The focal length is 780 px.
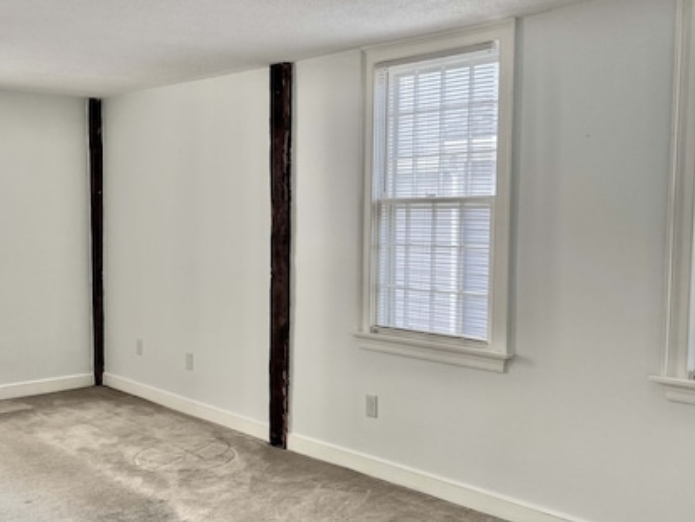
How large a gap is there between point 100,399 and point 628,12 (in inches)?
175

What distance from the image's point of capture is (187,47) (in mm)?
4198

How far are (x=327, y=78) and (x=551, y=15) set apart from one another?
139cm

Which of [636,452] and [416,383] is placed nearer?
[636,452]

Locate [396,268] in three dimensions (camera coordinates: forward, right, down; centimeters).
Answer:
(409, 25, 4)

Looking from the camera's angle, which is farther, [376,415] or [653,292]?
[376,415]

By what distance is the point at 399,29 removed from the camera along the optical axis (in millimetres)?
3745

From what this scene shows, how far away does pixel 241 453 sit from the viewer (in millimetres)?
4493

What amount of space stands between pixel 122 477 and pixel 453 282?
2.02 m

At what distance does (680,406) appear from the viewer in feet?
9.91

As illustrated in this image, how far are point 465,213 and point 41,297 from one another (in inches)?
148

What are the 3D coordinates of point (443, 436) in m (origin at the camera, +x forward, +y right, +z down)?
(3.83, 0.47, 0.87)

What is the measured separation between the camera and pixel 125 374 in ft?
19.9

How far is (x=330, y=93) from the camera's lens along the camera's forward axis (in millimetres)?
4354

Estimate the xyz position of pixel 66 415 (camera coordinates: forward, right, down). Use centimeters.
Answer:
(534, -194, 106)

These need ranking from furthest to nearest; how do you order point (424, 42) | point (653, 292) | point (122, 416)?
point (122, 416)
point (424, 42)
point (653, 292)

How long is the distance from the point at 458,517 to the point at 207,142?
294 cm

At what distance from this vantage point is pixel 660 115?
3050 mm

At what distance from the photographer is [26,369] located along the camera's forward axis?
5.95 m

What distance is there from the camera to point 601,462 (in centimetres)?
325

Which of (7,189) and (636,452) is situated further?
(7,189)

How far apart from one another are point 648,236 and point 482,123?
37.8 inches

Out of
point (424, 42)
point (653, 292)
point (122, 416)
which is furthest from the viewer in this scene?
point (122, 416)
